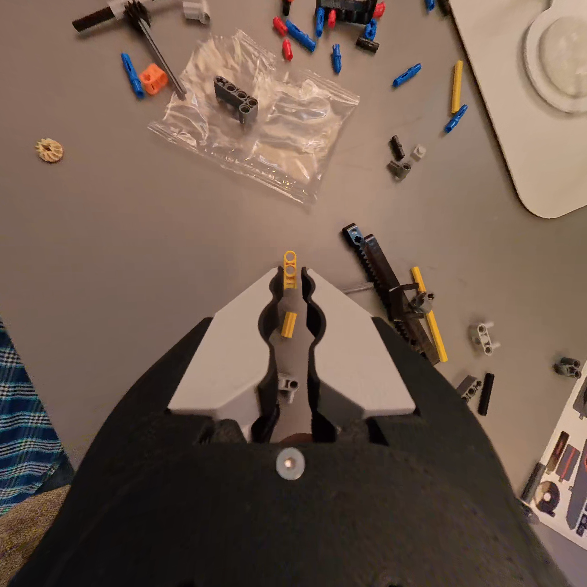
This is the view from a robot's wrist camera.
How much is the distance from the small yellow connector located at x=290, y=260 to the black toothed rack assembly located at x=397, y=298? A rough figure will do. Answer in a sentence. The segment joining the small yellow connector located at x=290, y=260 and the black toothed rack assembly located at x=397, y=298 has a length of 7 centimetres.
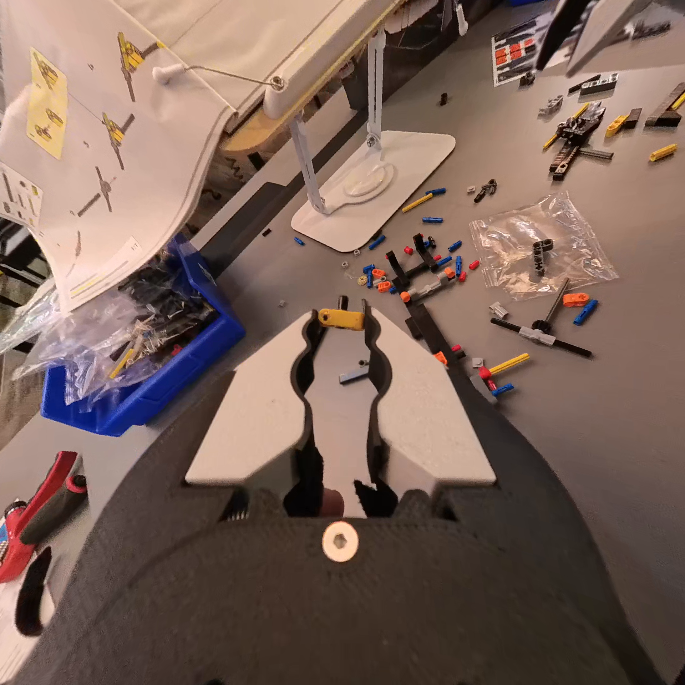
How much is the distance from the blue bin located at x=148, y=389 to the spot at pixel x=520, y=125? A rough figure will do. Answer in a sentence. The segment joining the blue bin located at x=148, y=389 and the spot at pixel x=520, y=125 has a length of 55 centimetres.
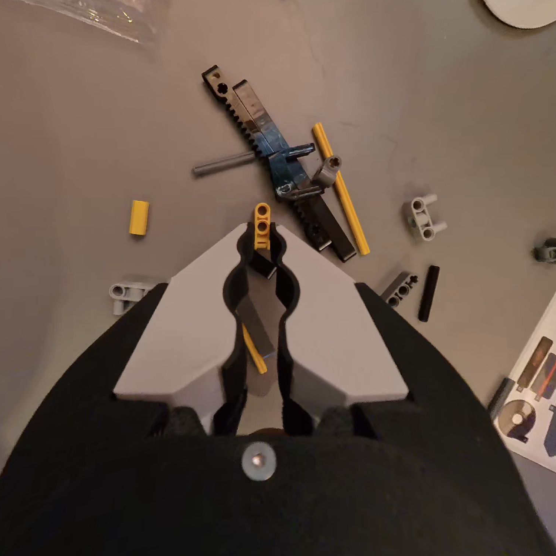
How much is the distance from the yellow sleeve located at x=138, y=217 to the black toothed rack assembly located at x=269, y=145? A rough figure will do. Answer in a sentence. The segment joining the yellow sleeve located at x=138, y=217 and the black toothed rack assembly located at x=269, y=145 has a length of 7 centimetres.
